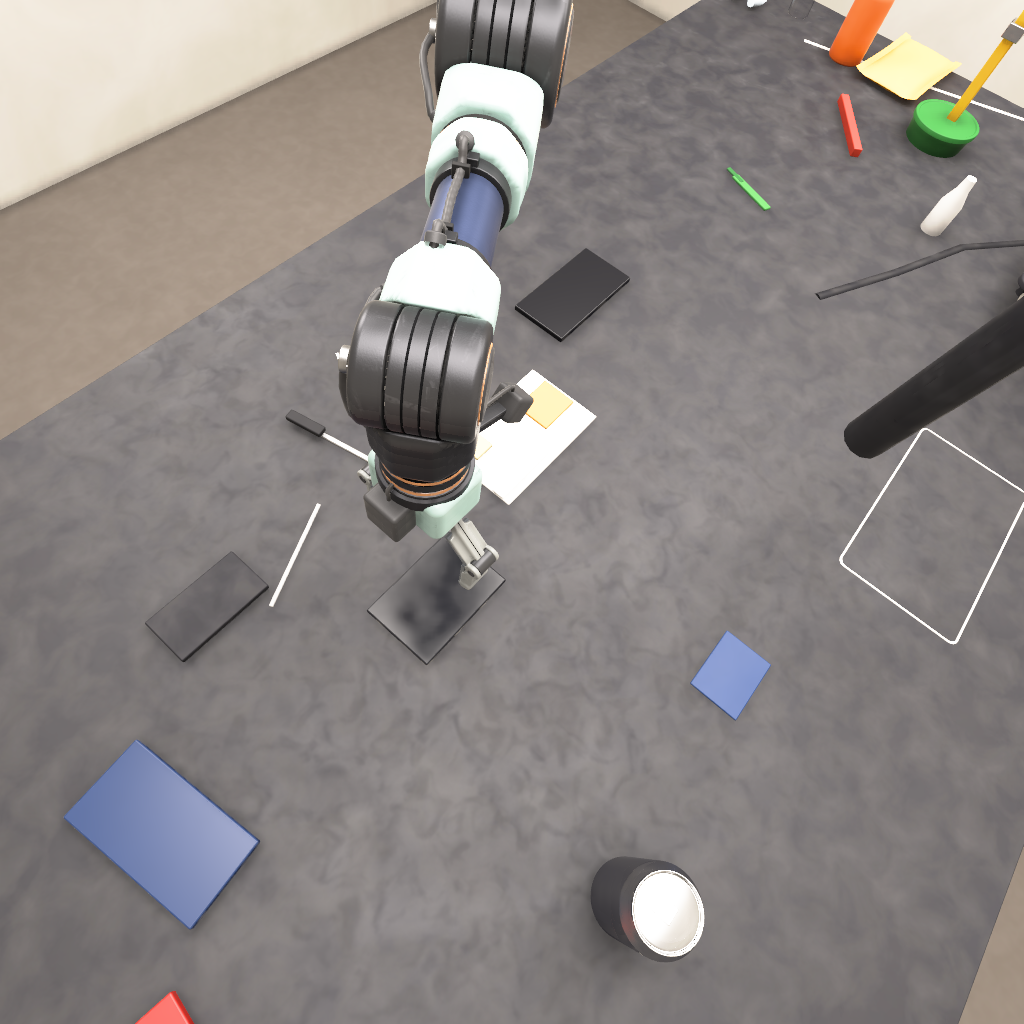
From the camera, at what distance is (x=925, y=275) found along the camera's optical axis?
1045 millimetres

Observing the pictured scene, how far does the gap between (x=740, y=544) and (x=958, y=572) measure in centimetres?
28.1

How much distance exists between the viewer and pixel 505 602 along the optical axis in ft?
2.351

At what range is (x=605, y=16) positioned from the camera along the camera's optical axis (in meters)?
2.818

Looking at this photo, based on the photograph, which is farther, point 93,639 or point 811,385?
point 811,385

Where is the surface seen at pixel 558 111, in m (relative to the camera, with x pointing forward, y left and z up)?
(1.134, -0.082, 0.709)

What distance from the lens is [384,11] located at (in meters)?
2.552

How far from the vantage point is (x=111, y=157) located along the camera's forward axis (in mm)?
2094

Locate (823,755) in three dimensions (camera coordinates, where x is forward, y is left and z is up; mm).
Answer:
(680, -331, -258)

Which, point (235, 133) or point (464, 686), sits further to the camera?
point (235, 133)

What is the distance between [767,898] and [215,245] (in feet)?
7.046

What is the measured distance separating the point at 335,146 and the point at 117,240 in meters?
0.795

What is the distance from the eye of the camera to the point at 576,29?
2.745m

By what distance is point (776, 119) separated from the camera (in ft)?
3.927

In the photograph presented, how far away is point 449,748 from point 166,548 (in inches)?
14.85

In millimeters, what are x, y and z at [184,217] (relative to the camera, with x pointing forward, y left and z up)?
(2011, 1029, 925)

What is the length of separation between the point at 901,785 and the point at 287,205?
2224mm

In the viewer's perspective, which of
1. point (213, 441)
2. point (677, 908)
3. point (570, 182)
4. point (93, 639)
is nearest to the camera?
point (677, 908)

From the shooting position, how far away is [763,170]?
1123 mm

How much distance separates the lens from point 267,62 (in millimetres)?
2307

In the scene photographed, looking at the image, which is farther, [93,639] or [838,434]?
[838,434]

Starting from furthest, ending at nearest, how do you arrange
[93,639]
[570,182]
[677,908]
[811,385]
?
[570,182]
[811,385]
[93,639]
[677,908]

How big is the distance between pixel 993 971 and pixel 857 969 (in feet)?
3.674
